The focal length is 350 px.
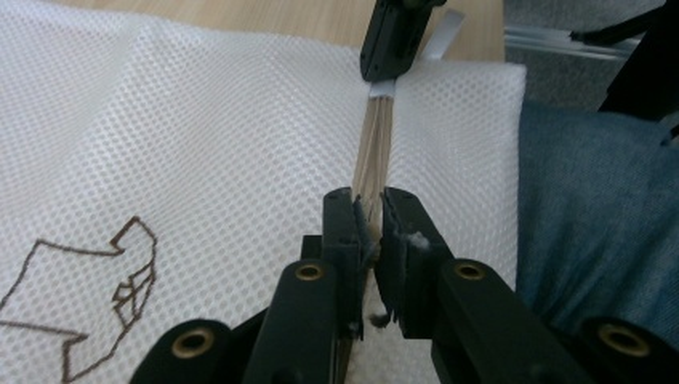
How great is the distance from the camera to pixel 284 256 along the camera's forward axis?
0.151 metres

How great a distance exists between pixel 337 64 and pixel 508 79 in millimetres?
88

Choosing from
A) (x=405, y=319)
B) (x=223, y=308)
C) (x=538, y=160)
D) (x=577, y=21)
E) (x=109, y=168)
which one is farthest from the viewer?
(x=577, y=21)

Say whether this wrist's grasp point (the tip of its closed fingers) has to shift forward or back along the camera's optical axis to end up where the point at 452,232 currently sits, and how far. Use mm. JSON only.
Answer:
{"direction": "forward", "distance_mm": 35}

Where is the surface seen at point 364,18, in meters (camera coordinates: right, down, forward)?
(0.016, -0.112, 0.223)

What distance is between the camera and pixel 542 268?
0.664 feet

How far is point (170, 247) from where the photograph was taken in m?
0.153

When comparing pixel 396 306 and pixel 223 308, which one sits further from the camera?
pixel 223 308

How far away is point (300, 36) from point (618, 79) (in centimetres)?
31.1

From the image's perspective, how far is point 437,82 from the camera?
17.8cm

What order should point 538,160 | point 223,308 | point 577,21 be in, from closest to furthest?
point 223,308 → point 538,160 → point 577,21

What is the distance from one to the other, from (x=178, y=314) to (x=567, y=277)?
0.674ft

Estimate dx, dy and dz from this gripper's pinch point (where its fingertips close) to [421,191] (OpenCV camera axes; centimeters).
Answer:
(2.7, -0.2, 4.2)

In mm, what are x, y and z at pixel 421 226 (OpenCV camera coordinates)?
(19, 8, 80)

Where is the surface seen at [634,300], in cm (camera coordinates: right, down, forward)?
(15.5, 5.7, 18.2)

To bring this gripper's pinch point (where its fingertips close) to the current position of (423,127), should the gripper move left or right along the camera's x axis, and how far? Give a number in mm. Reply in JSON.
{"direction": "right", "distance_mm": 31}

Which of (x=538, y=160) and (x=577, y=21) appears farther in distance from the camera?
(x=577, y=21)

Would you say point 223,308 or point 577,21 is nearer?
point 223,308

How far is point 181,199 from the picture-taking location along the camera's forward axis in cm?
16.2

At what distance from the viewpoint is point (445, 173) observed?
0.158 m

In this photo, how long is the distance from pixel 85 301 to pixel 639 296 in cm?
26.5

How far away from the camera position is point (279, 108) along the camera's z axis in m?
0.181

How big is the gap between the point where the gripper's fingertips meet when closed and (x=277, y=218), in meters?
0.062

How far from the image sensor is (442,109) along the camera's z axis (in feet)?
0.569

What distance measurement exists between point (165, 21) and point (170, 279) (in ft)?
0.505

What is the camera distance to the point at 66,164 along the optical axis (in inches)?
6.65

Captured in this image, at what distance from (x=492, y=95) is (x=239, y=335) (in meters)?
0.160
